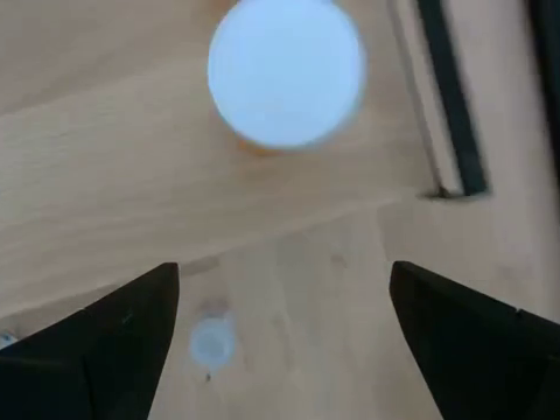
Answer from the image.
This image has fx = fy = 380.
### camera to the point at <34, 127> distance pls
In centimetres, please.
16.1 cm.

### What's the distance to the point at <186, 69> from the camera position in centimetres?
16.7 cm.

### Which of these is closer to the viewer: the point at <551, 273> or the point at <160, 195>?
The point at <160, 195>.

### I'd like the distance from the camera to the point at <181, 170>. In centimetres, please.
16.9 cm.

### From where this photo was taken, how far away is the point at <330, 293> in centimetres?
33.1 cm.

### Could you estimate how far the point at <154, 67> is from the camera in centimetres?
16.5 cm.

